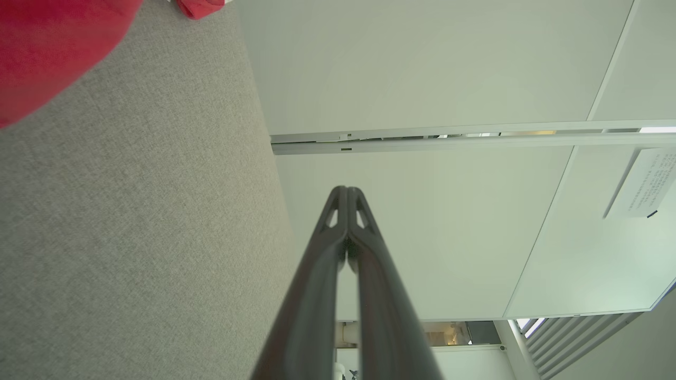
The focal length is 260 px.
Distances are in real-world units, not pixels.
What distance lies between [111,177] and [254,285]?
0.248 meters

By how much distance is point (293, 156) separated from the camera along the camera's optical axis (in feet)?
2.890

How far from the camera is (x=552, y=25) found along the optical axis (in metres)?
0.609

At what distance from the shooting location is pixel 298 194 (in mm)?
963

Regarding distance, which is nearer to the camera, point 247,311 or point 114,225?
point 114,225

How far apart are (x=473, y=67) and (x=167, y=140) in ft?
2.465

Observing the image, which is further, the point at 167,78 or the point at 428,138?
the point at 428,138

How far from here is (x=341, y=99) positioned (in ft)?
2.505

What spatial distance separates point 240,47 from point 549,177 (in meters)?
0.993

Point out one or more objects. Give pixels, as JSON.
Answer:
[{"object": "red cloth", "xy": [41, 47]}]

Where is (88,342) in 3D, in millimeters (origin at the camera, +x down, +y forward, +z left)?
(95, 140, 146)

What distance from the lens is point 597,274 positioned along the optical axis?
102.5cm

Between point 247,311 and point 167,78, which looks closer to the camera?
point 167,78

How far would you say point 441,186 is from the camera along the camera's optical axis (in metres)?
0.894

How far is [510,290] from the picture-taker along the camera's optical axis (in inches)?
44.55

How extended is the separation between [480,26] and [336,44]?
365 millimetres

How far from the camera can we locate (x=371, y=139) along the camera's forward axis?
83.0cm

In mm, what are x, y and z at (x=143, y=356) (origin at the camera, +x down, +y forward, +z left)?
(127, 176, 140)
